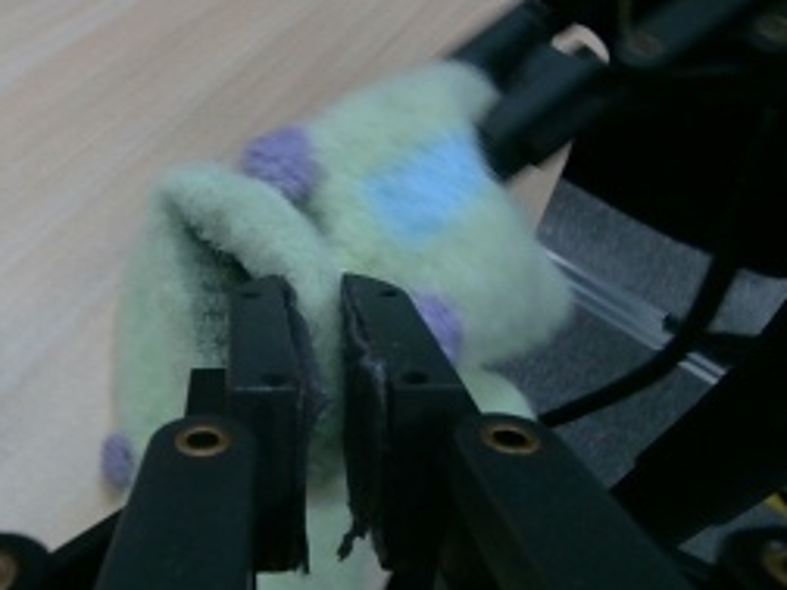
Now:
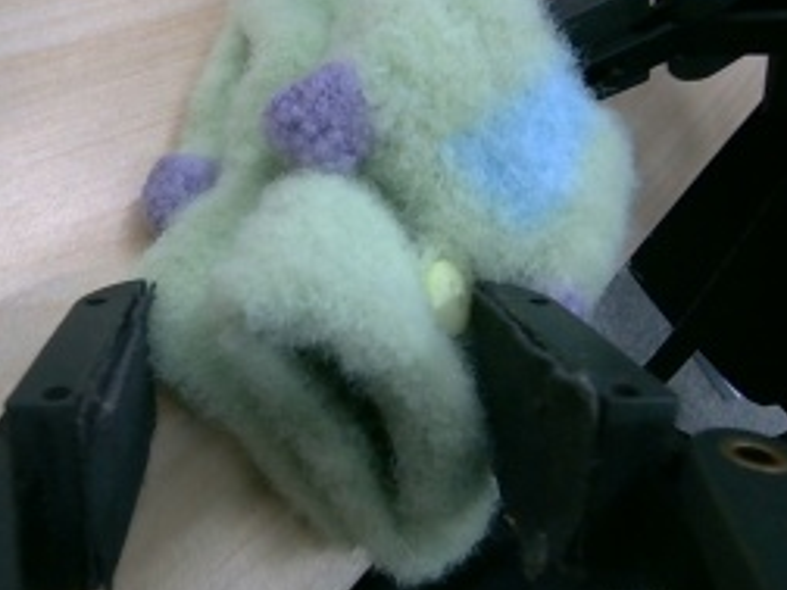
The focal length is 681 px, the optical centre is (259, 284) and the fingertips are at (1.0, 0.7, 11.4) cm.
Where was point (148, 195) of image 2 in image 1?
[104, 468]
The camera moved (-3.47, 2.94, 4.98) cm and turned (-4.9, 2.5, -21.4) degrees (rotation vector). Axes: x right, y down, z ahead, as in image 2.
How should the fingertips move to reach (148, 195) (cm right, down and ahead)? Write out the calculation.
In image 1: (104, 468)
Lens distortion: small
Corrected for the turn = (104, 468) rotated by (4.9, -2.5, 21.4) degrees = (30, 336)
Shift in y = 336 - 195 = 141 px
Pixels from centre = 336 - 284 = 52 px
Depth = (focal length * move down - pixels from centre * move ahead) / shift = (681 * 2.94 - 52 * 4.98) / 141 = (2002.14 - 258.96) / 141 = 1743.18 / 141 = 12.4 cm
Right of the camera = (x - centre x) * depth / focal length = (148 - 259) * 12.4 / 681 = -2.0 cm
Down from the camera = (y - centre y) * depth / focal length = (195 - 284) * 12.4 / 681 = -1.6 cm
From the fingertips = (right, down, depth) - fingertips = (-2.0, -1.6, 12.4) - (1.0, 0.7, 11.4) = (-3.0, -2.3, 1.0) cm
If I closed now, would that point be between the fingertips? no
